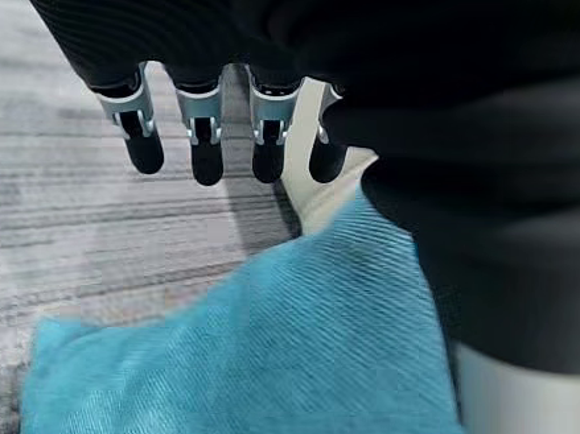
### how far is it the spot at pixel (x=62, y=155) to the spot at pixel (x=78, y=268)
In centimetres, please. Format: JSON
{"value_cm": 12.7}

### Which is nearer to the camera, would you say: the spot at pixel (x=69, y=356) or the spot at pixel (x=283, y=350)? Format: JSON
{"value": "spot at pixel (x=283, y=350)"}

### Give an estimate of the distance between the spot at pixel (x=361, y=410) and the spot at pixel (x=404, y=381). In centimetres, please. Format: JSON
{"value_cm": 1.6}

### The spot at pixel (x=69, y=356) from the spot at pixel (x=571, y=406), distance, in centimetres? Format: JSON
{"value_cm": 28.5}

